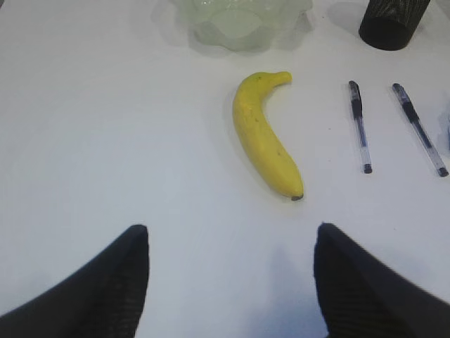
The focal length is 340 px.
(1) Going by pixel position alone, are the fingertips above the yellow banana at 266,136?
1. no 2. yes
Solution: 1
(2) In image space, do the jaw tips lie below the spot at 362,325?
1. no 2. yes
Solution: 1
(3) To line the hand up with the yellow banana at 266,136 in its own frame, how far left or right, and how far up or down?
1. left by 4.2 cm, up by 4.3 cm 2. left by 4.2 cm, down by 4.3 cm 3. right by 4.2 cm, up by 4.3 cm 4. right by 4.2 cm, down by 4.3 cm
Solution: 4
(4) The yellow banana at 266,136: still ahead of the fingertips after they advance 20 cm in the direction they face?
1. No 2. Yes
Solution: 2
